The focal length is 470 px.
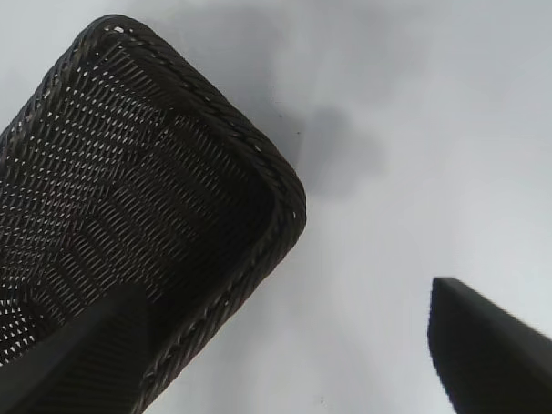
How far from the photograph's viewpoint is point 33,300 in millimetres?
396

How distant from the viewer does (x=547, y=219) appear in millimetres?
303

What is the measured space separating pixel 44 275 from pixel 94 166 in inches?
4.12

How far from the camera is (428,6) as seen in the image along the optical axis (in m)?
0.342

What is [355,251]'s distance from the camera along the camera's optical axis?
0.336 m

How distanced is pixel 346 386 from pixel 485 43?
259mm

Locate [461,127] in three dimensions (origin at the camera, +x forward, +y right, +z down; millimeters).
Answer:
(325, 129, -55)

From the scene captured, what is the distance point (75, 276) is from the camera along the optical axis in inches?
15.33

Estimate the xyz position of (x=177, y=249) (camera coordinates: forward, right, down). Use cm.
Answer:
(37.2, -7.8, 3.4)

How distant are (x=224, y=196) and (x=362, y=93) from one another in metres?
0.132

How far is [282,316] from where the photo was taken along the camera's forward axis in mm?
346

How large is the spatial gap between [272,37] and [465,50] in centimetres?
14.6

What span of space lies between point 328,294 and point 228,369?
0.311ft

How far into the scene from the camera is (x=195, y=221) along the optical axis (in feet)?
1.215

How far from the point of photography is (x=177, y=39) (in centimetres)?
40.2

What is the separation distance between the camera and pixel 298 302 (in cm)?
34.4

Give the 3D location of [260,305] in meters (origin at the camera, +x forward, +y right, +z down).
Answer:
(0.352, -0.012, 0.074)

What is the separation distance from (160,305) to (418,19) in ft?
0.961
